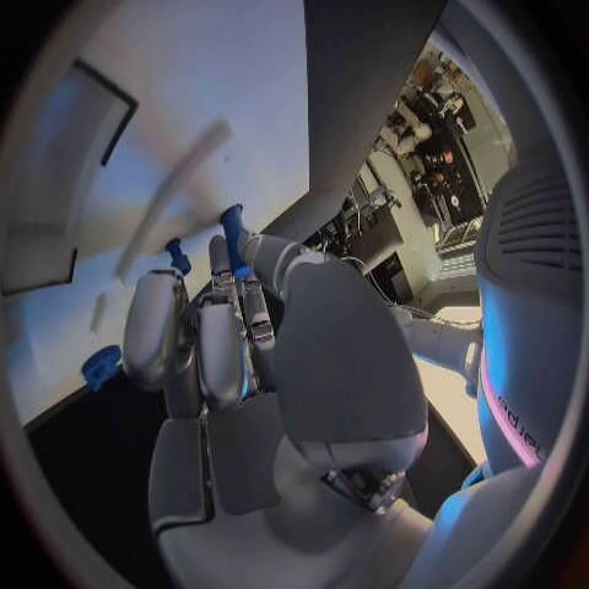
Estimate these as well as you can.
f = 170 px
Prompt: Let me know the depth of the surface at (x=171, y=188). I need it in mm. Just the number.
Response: 65

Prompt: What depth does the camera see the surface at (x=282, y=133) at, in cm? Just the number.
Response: 9.1

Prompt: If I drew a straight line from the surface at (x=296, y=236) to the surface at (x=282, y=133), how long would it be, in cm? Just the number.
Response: 32.6

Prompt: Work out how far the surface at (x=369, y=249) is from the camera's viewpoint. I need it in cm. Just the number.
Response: 133.5

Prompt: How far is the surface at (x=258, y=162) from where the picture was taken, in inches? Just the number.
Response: 4.0

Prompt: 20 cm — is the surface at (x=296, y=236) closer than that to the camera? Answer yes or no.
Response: no

